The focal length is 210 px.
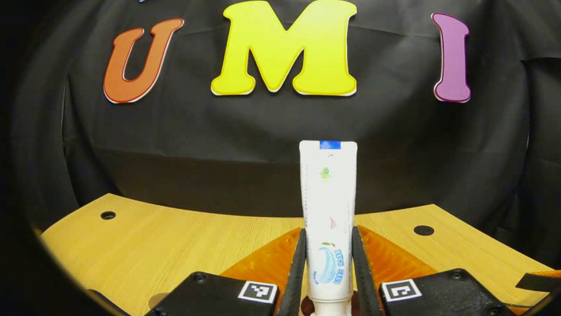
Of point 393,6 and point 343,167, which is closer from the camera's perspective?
point 343,167

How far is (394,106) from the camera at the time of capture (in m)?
0.44

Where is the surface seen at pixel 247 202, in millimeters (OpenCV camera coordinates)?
(-83, 124, 506)

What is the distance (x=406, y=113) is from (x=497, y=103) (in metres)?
0.35

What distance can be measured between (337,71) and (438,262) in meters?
0.52

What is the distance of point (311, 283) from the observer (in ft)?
0.37

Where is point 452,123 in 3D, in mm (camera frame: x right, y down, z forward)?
(455, -101, 418)

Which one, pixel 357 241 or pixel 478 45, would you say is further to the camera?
pixel 478 45

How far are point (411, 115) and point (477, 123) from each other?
9.17 inches

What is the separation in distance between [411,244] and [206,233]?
17.72 inches

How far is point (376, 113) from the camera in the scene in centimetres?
45.1

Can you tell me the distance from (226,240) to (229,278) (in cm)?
37.5

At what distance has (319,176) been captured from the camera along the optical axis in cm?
11.8

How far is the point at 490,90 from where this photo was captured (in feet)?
1.17

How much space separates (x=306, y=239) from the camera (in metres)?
0.12

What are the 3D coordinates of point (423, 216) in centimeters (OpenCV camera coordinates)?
(37.5, 19.5, 45.9)

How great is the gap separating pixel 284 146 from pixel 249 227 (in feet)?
0.76

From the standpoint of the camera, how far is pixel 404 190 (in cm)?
49.1

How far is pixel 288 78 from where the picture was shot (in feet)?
1.49

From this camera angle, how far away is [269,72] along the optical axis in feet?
1.49

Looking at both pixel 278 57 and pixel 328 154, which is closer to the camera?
pixel 328 154
